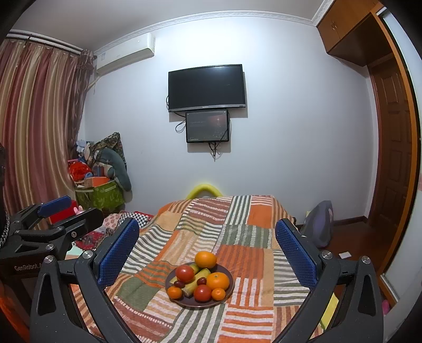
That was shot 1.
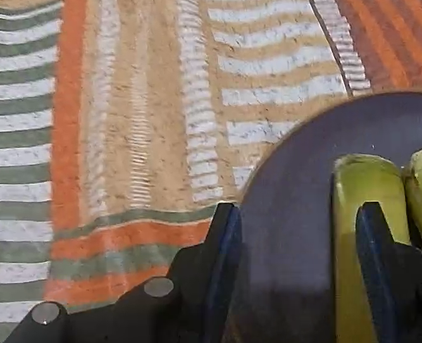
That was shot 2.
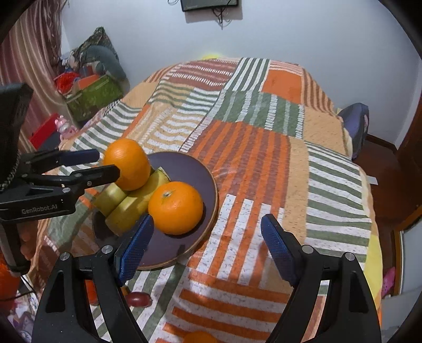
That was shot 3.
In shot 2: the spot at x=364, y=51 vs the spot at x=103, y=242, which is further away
the spot at x=364, y=51

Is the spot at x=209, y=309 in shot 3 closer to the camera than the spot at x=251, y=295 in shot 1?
yes

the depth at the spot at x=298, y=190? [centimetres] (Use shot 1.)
about 145 centimeters

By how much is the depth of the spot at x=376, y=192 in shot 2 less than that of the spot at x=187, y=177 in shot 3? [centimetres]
8 centimeters

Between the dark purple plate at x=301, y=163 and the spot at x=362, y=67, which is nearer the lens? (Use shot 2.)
the dark purple plate at x=301, y=163

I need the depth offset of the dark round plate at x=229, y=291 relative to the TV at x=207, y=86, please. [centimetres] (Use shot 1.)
about -99 centimeters

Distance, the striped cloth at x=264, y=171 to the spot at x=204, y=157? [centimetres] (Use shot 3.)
about 10 centimeters

